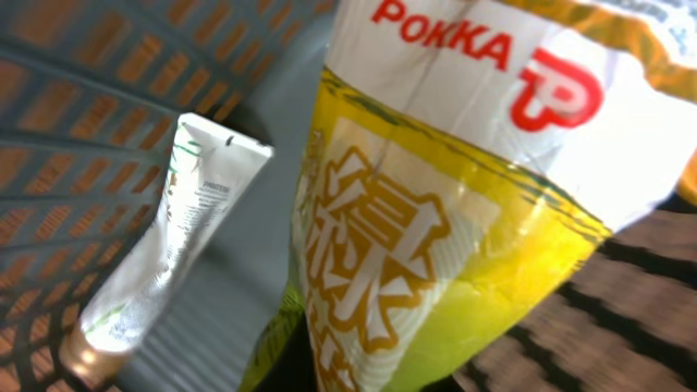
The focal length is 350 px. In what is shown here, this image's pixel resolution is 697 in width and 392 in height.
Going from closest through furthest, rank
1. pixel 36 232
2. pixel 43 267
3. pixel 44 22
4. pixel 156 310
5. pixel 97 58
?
pixel 44 22
pixel 97 58
pixel 36 232
pixel 43 267
pixel 156 310

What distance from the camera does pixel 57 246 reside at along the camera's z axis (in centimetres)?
21.5

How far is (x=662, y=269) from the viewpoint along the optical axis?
15.8cm

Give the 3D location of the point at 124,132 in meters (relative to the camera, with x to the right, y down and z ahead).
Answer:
(-0.124, -0.036, 0.193)

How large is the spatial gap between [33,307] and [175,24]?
218mm

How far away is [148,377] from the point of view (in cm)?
29.8

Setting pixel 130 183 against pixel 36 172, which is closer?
pixel 36 172

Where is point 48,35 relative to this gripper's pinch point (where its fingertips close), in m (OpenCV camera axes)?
(-0.109, -0.092, 0.032)

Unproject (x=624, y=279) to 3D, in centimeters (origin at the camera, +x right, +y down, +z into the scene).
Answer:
(13.4, 4.0, 17.1)

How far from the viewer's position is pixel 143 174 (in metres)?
0.233

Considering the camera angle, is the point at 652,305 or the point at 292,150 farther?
the point at 292,150

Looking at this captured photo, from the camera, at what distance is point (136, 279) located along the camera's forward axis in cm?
25.2

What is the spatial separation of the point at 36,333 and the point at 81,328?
3.0 cm

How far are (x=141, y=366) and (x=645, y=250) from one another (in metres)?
0.365

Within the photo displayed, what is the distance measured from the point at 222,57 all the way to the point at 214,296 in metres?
0.189

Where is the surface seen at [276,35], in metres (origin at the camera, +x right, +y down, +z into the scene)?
(-0.049, -0.108, 0.236)

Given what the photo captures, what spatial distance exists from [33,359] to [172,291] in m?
0.105

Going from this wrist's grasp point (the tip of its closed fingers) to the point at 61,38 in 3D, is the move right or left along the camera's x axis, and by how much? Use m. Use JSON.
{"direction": "left", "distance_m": 0.108}

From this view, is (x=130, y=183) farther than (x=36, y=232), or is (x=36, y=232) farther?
(x=130, y=183)

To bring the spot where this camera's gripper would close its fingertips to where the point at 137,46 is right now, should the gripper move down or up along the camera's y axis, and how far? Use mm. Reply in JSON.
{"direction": "up", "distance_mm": 102}

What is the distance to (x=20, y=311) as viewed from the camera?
0.756 ft

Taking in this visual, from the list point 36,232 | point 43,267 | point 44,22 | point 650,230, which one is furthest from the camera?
point 43,267

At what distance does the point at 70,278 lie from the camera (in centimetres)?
25.1

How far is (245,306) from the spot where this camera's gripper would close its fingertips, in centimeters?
22.2

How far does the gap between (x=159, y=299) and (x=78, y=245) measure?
2.48 inches

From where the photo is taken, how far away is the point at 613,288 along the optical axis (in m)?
0.173

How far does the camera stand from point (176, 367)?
0.299m
